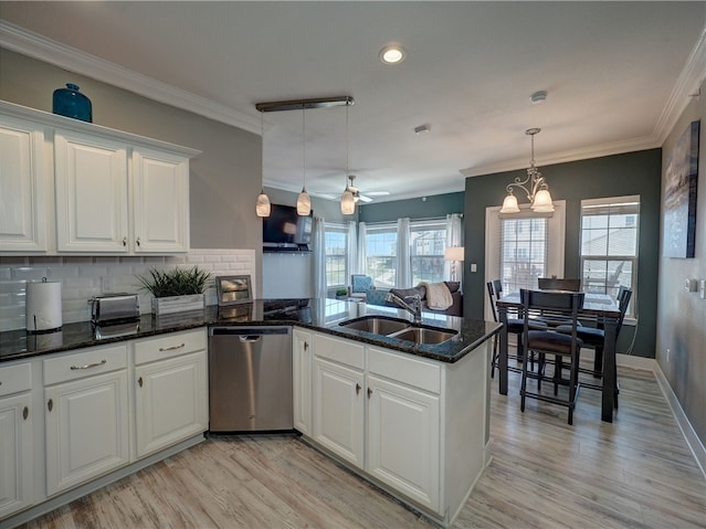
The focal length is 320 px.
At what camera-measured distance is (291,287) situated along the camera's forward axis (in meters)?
6.60

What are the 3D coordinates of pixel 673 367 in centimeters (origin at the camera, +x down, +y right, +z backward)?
(95, 296, -294)

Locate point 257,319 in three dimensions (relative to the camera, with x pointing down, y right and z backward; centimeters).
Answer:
(41, -71, -238)

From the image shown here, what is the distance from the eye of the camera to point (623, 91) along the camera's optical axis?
8.63 feet

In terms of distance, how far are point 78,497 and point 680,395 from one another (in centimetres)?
442

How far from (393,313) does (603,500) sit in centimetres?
164

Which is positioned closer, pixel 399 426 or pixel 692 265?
pixel 399 426

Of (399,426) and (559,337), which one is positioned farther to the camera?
(559,337)

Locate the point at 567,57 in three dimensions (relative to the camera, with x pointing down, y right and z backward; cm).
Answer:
(-141, 146, -217)

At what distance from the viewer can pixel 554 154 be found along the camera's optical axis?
429 centimetres

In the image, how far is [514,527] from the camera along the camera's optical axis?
1.65m

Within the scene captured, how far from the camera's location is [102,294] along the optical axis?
236 cm

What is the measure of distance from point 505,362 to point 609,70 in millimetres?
2559

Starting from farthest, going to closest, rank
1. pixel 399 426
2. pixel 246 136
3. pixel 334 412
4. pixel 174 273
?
pixel 246 136 > pixel 174 273 > pixel 334 412 > pixel 399 426

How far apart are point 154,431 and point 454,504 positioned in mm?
1896

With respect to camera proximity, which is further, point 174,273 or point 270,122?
point 270,122

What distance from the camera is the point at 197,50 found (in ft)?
6.97

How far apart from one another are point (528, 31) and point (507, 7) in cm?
29

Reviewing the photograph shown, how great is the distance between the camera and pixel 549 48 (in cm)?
207

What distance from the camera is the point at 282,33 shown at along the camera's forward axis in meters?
1.96

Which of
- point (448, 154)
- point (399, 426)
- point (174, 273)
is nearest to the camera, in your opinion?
point (399, 426)

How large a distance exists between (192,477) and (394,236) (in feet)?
20.3

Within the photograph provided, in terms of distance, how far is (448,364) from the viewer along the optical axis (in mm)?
1557
